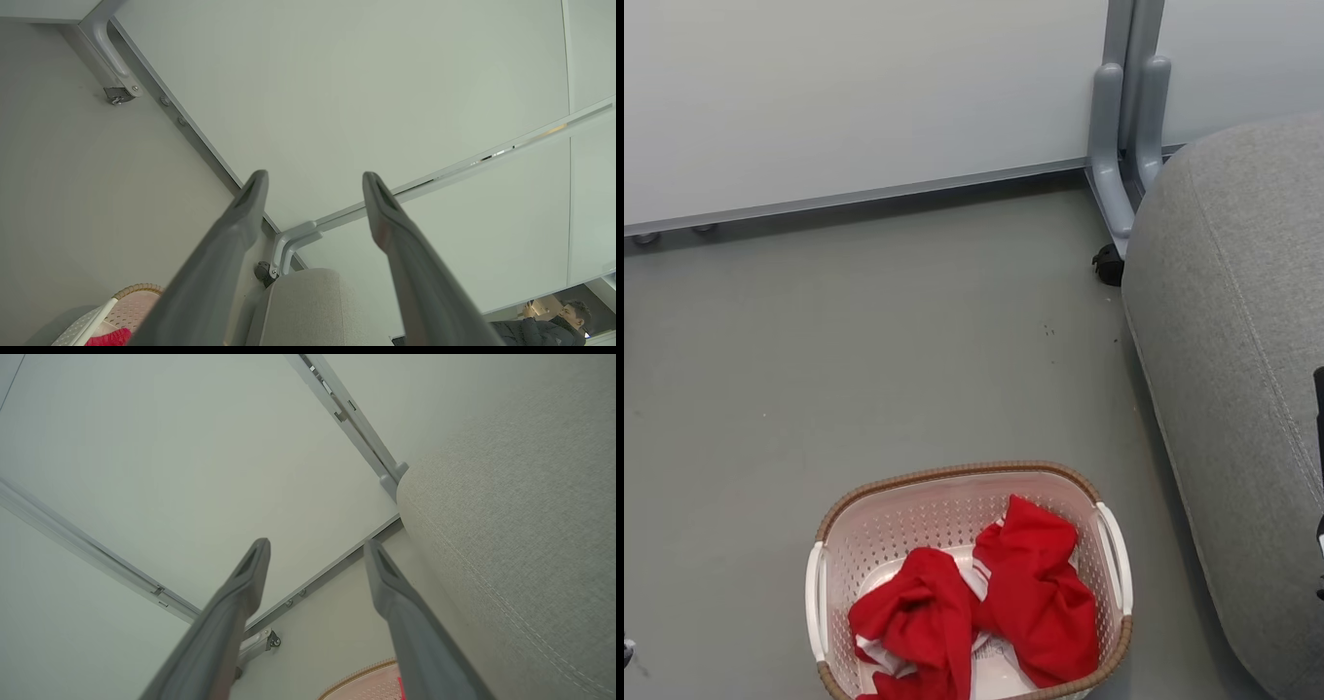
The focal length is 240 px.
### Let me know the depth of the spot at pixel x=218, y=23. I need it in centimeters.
64.3

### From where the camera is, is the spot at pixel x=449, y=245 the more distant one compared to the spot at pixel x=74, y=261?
Yes

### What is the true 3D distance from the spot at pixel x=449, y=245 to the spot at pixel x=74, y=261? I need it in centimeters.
123.3

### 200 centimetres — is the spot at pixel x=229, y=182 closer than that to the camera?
Yes

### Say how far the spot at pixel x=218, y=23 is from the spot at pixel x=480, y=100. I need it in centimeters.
82.0

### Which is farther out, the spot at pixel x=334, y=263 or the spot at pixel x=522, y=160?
spot at pixel x=334, y=263

